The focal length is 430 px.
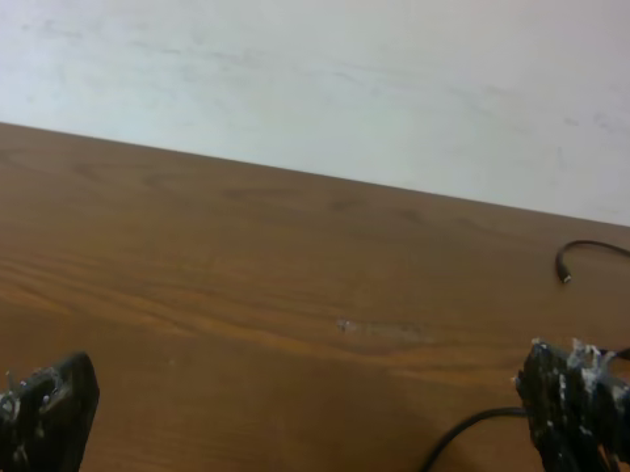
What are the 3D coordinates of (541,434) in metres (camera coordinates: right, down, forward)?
(0.043, 0.038, 0.083)

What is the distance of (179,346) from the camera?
0.309 m

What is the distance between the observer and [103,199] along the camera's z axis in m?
0.468

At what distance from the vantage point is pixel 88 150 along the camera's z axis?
0.574 metres

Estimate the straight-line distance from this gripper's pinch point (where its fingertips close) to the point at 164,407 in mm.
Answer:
208

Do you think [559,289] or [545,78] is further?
[545,78]

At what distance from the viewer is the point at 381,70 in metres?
0.546

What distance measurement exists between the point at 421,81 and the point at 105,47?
421mm

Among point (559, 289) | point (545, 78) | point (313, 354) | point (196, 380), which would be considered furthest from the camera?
point (545, 78)

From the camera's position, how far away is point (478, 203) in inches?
23.95

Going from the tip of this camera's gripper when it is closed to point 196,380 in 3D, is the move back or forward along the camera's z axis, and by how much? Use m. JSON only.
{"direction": "forward", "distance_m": 0.192}

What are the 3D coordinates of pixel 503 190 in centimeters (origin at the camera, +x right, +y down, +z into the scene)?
(26.8, -6.5, 61.5)

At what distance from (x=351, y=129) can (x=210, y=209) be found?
22.9cm

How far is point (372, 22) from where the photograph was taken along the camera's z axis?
51.9 centimetres

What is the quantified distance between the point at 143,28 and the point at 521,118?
1.661 ft

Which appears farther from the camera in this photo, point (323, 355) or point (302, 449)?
point (323, 355)

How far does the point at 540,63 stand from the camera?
1.739ft

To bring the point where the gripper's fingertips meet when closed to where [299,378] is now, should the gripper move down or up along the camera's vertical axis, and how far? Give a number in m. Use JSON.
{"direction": "down", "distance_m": 0.067}

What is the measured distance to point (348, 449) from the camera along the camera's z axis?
263mm

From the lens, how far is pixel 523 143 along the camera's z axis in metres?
0.580

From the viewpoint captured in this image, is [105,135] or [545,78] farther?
[105,135]

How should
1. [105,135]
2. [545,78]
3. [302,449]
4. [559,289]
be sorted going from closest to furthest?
1. [302,449]
2. [559,289]
3. [545,78]
4. [105,135]

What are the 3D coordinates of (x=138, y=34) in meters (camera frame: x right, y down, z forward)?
(-0.231, -0.264, 0.544)

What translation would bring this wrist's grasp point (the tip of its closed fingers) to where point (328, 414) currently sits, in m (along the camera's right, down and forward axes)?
(0.013, 0.084, 0.186)

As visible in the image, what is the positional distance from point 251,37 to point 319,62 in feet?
0.302

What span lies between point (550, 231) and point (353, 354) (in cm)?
37.9

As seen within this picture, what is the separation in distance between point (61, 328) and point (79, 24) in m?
0.437
